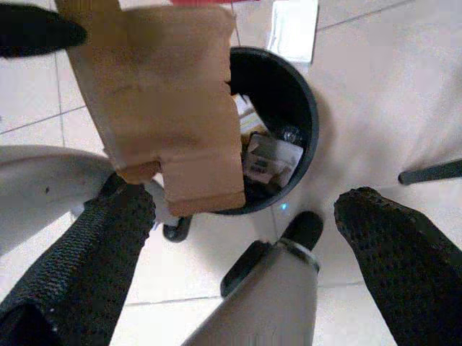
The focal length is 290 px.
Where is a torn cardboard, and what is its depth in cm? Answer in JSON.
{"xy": [151, 66], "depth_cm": 26.6}
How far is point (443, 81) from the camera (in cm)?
55.0
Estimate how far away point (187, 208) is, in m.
0.34
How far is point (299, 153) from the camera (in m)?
0.57
